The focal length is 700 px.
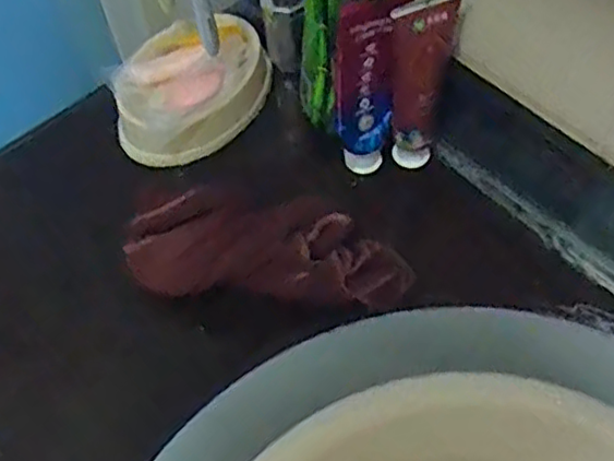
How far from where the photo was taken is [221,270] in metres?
0.471

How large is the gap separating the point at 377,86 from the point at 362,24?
0.253 ft

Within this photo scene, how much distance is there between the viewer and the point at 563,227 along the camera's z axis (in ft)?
1.714

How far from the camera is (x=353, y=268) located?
47.6cm

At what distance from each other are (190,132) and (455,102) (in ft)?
0.685

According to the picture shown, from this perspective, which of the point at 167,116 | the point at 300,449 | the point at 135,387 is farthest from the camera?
the point at 135,387

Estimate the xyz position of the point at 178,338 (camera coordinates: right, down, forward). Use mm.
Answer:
(-151, 126, 831)

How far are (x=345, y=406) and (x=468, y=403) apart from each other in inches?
3.08

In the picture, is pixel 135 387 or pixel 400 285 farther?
pixel 135 387

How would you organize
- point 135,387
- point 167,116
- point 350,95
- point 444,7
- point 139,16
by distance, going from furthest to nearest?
1. point 139,16
2. point 135,387
3. point 167,116
4. point 350,95
5. point 444,7

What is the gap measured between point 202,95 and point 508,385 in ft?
1.072

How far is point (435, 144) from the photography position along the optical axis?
0.556 metres

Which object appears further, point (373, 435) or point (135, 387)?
point (135, 387)

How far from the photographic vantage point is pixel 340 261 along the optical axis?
46.8 cm

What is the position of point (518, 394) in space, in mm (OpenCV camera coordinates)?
(131, 101, 430)

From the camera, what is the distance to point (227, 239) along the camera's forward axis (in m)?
0.470

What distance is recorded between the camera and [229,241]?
18.51 inches

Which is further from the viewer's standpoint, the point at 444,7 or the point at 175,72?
the point at 175,72

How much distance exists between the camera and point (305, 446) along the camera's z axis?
40.5 cm

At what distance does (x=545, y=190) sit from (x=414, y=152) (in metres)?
0.107

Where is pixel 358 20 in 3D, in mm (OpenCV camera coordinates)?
(32, -132, 442)

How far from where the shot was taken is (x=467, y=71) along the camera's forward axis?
0.510 m

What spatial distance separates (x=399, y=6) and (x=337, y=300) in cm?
19.9
